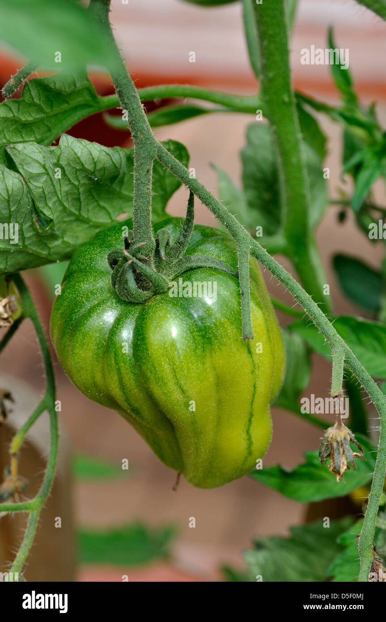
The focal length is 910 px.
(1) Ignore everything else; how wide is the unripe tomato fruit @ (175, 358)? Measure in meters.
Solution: 0.07 meters
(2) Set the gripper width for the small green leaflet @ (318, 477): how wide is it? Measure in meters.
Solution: 0.03 meters
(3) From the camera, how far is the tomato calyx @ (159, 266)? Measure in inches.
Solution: 12 inches
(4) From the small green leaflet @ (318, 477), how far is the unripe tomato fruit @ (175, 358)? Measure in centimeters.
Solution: 9 centimeters
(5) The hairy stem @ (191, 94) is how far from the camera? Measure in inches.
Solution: 15 inches
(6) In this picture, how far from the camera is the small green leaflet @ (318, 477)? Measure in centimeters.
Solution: 36 centimeters
